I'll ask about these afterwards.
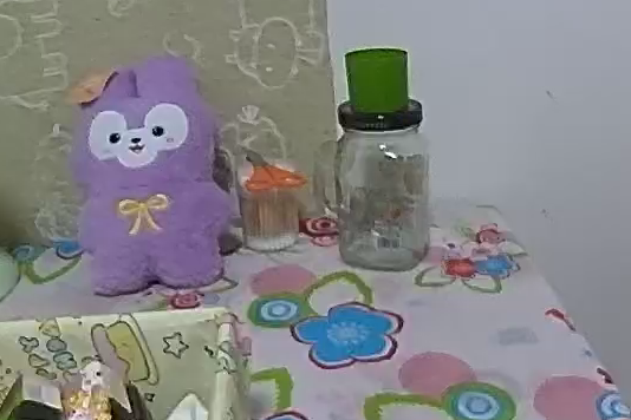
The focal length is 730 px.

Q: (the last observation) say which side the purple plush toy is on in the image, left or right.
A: Left
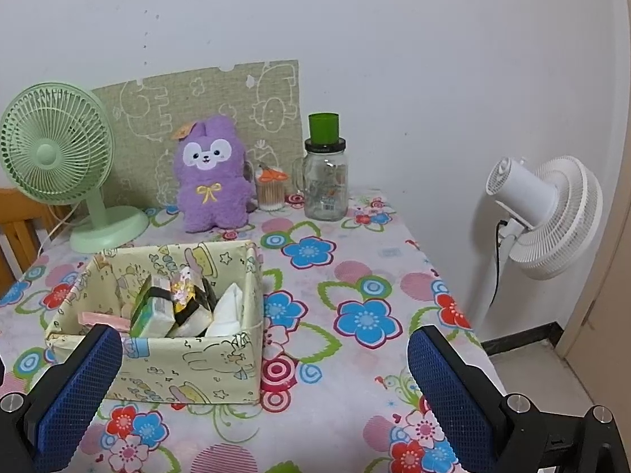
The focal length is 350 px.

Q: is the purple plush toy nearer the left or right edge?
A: Left
